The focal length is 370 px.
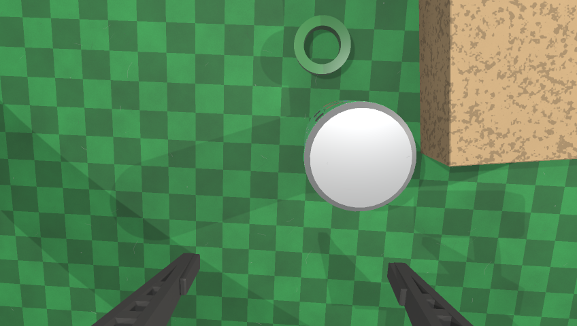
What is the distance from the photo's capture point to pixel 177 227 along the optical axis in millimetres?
371

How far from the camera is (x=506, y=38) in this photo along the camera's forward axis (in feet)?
0.845

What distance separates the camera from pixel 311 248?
0.368 meters

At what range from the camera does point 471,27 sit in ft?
0.845

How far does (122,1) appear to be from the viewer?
1.097 feet

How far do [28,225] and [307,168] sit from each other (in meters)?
0.316

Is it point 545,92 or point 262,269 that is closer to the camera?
point 545,92

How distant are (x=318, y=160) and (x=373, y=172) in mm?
37

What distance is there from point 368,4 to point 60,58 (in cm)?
29.0

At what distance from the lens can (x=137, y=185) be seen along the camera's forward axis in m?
0.365

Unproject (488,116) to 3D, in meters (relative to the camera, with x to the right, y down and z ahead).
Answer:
(0.146, -0.034, 0.268)

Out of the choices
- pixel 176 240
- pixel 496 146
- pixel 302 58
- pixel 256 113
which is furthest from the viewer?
pixel 176 240

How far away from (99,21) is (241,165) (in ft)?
0.611

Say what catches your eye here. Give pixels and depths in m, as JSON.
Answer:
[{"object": "box", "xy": [498, 81], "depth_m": 0.263}, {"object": "can", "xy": [358, 154], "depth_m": 0.239}]

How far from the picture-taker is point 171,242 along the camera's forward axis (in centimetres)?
37.4

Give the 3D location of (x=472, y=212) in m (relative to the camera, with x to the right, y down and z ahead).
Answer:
(0.177, 0.048, 0.354)

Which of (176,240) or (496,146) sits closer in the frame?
(496,146)

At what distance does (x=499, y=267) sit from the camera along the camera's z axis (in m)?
0.362
